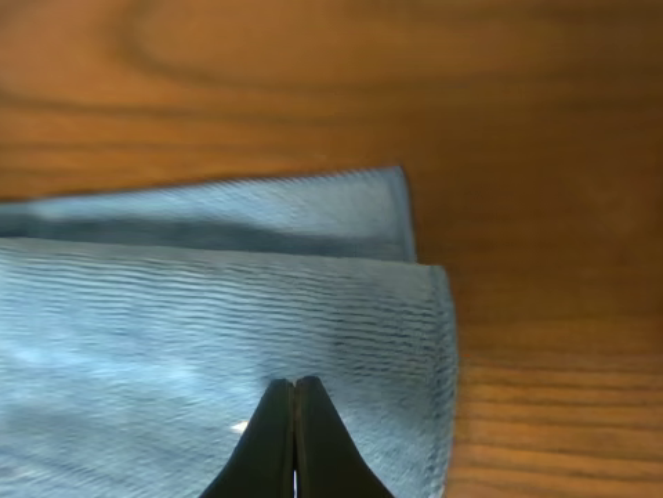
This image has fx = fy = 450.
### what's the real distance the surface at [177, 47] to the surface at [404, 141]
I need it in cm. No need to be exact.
approximately 10 centimeters

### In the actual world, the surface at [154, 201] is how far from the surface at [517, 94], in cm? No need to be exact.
approximately 13 centimeters

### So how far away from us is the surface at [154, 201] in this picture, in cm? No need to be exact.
approximately 17 centimeters

